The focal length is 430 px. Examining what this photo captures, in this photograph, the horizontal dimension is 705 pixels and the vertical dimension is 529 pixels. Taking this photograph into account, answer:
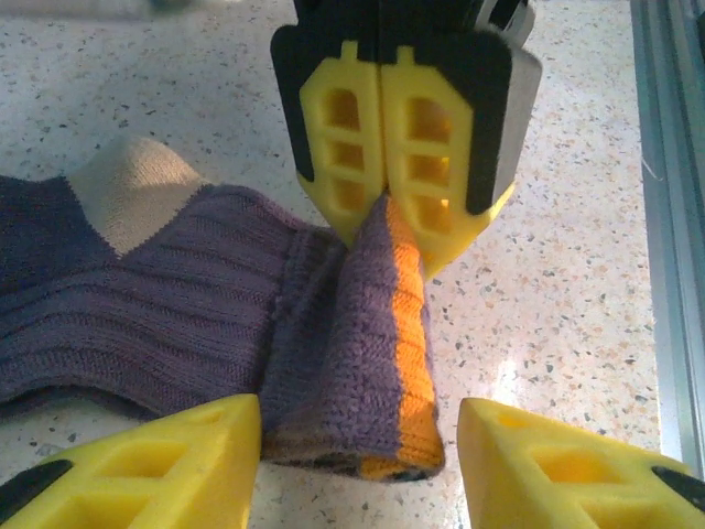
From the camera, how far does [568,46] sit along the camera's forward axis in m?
0.280

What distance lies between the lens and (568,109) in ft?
0.790

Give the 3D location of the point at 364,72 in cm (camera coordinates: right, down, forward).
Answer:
(0.2, -3.9, 8.8)

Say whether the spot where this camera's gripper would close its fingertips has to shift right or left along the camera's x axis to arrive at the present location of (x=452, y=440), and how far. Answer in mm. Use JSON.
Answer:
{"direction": "right", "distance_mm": 30}

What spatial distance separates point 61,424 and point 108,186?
7.1 cm

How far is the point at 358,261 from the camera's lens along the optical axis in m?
0.097

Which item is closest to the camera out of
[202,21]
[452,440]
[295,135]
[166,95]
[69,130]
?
[295,135]

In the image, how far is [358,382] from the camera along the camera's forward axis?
80mm

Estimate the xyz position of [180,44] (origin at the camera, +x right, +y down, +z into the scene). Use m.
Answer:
(-0.081, -0.103, 0.201)

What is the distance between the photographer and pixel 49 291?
11.8 cm

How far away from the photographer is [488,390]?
0.143 meters

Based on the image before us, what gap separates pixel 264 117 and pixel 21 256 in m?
0.107

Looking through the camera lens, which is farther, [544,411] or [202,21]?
[202,21]

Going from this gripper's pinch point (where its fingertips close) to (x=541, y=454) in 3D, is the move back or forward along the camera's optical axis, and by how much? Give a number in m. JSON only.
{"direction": "back", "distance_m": 0.025}

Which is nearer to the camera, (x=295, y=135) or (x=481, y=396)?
(x=295, y=135)

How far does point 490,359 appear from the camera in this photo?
0.149m

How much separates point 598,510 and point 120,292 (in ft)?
0.390

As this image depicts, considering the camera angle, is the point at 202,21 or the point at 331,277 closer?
the point at 331,277

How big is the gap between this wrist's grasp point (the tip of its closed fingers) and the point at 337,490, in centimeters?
3.9

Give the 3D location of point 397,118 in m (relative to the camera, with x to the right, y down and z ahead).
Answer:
(0.010, -0.031, 0.092)

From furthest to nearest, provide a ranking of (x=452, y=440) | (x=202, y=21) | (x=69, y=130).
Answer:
(x=202, y=21) → (x=69, y=130) → (x=452, y=440)

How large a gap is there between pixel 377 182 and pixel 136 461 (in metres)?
0.076

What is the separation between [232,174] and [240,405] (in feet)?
0.352

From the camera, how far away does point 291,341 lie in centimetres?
11.8

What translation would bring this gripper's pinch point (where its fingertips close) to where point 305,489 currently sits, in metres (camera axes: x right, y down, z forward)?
(-0.014, 0.028, 0.024)

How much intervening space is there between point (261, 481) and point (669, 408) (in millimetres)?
144

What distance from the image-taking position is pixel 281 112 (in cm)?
19.1
